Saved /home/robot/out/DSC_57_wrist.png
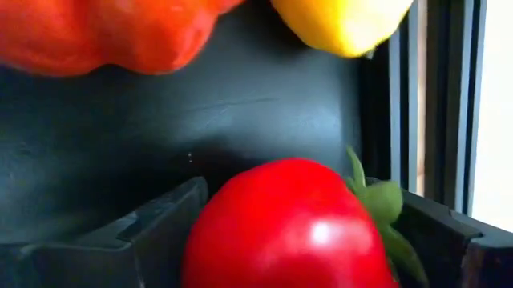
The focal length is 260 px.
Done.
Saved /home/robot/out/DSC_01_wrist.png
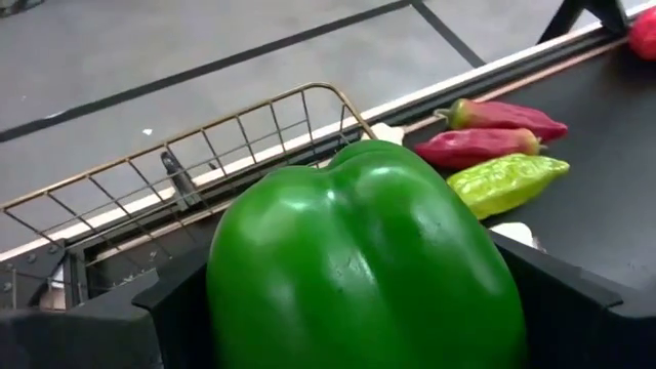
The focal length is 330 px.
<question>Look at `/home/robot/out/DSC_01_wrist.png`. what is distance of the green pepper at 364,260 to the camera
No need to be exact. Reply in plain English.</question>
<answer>The camera is 65 mm from the green pepper at 364,260.</answer>
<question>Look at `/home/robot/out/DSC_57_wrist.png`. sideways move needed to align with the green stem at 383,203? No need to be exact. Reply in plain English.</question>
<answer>Maybe 28 mm right.</answer>
